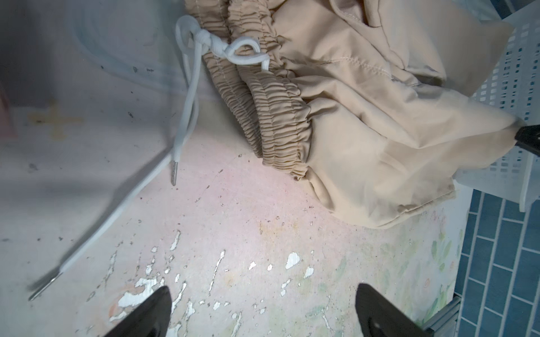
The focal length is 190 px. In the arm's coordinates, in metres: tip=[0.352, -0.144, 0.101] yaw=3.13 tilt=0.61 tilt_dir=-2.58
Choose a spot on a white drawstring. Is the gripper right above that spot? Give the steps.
White drawstring: pixel (188, 29)
Spot straight below the gripper: (208, 228)
Gap right in the picture ≈ -0.011 m
Gap up in the picture ≈ 0.148 m
Picture right, in the arm's axes = (cos(yaw), sin(yaw)) = (cos(3.13), sin(3.13)) = (-1.000, 0.012)
Picture up, in the arm's axes = (-sin(yaw), cos(yaw)) = (-0.012, -1.000)
Move = gap right × picture right + gap up × picture up = -0.011 × (-1.000, 0.012) + 0.148 × (-0.012, -1.000) = (0.009, -0.148) m
New position = tip + move = (0.352, -0.144) + (0.009, -0.148) = (0.361, -0.292) m
Distance to move = √(0.009² + (-0.148)²) = 0.148 m
Lined up (within 0.02 m)? 0.148 ≥ 0.02, so no
